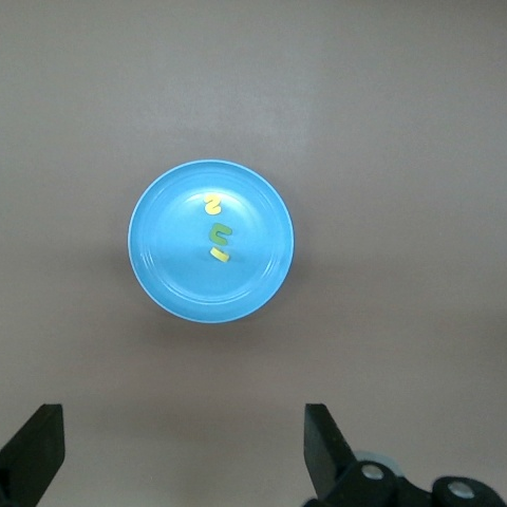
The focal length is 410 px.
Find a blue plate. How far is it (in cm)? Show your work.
Pixel: (171, 279)
Opposite edges: (128, 241), (294, 241)
Span in the image = 294 - 128 = 166 px
Real span ~ 19.8 cm
Distance = focal length * real span / span in the image = 410 * 19.8 / 166 = 48.9 cm
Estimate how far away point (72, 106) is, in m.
0.485
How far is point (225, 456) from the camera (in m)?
0.568
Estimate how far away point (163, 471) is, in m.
0.575
